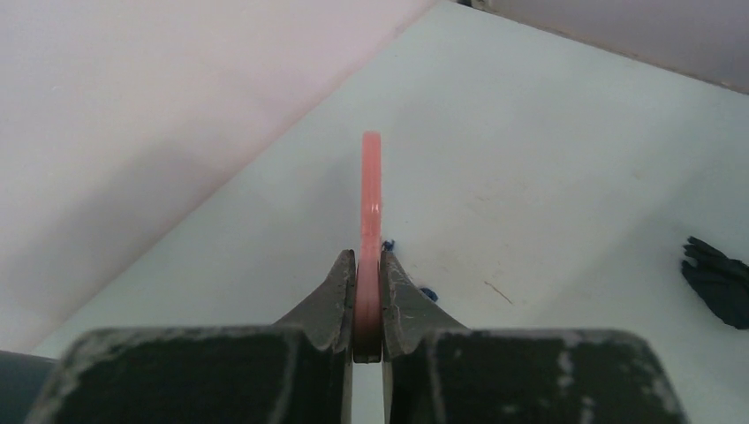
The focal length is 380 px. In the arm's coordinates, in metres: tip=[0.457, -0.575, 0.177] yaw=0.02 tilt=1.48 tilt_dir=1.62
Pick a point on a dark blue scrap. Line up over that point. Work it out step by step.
Dark blue scrap: at (715, 281)
Spot straight below the gripper: (443, 351)
Error right in the picture ~ 0.168 m
Error up in the picture ~ 0.022 m
Picture right, in the arm's axes = (cos(yaw), sin(yaw)) = (cos(0.02), sin(0.02)) = (1.000, 0.020)
Picture up, in the arm's axes = (-sin(yaw), cos(yaw)) = (-0.020, 1.000)
Move = error right * picture right + error up * picture up = 0.168 * (1.000, 0.020) + 0.022 * (-0.020, 1.000) = (0.168, 0.025) m
Goal = tip + move = (0.457, -0.575) + (0.168, 0.025) = (0.625, -0.550) m
Distance to move = sqrt(0.168**2 + 0.025**2) = 0.170 m
Lined up before moving (within 0.02 m)? 0.170 >= 0.02, so no
